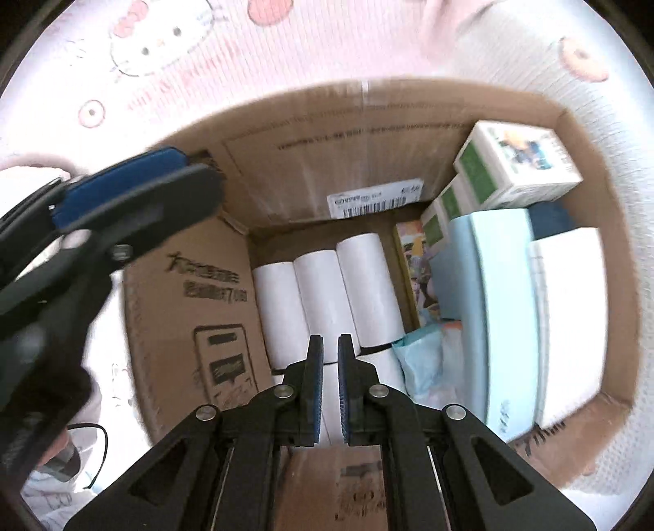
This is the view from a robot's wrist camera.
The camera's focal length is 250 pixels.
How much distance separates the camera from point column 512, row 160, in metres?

0.125 metres

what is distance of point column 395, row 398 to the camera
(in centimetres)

7.2 centimetres

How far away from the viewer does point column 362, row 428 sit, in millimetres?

64 millimetres

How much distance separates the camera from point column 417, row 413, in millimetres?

65 millimetres

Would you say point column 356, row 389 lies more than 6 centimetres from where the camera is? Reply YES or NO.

YES

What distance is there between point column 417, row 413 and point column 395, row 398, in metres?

0.009 metres

